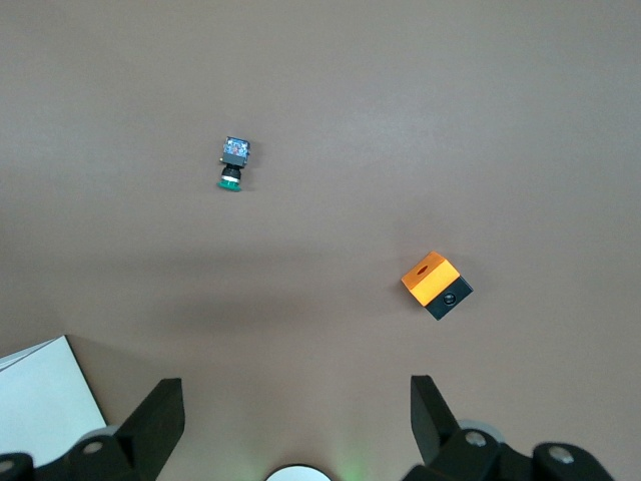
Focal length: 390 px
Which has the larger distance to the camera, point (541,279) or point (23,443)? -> point (541,279)
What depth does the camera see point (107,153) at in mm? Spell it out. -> six hundred twenty-three millimetres
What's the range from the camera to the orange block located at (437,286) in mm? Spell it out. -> five hundred seventy-one millimetres
